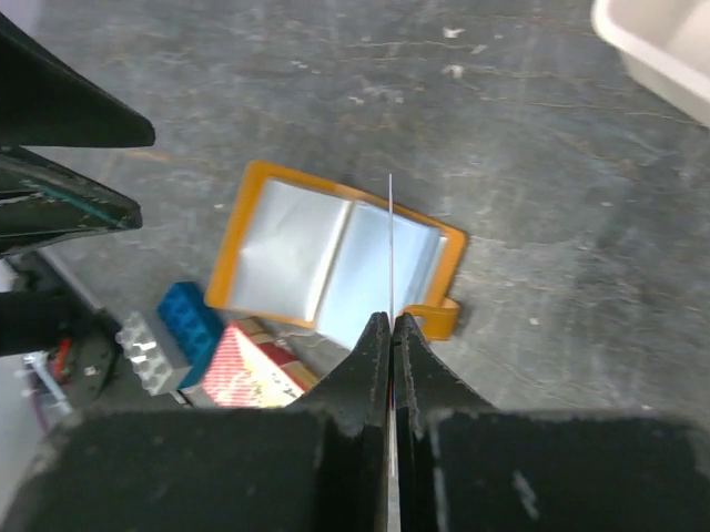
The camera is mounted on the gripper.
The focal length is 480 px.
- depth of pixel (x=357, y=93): 0.333 m
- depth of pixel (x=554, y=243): 0.261 m
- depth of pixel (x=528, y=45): 0.268 m
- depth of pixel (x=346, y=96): 0.338 m
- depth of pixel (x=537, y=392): 0.266 m
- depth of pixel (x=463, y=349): 0.290 m
